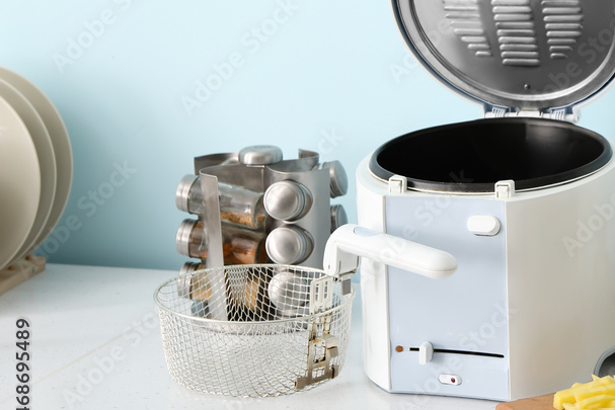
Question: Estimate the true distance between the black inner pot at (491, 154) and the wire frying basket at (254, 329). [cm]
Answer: roughly 28.0 cm

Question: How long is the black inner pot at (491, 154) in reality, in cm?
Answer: I make the black inner pot at (491, 154) about 23.0 cm.

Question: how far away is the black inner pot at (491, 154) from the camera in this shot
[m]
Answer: Around 1.384 m.

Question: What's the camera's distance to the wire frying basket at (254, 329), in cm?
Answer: I'd estimate 131.4 cm.

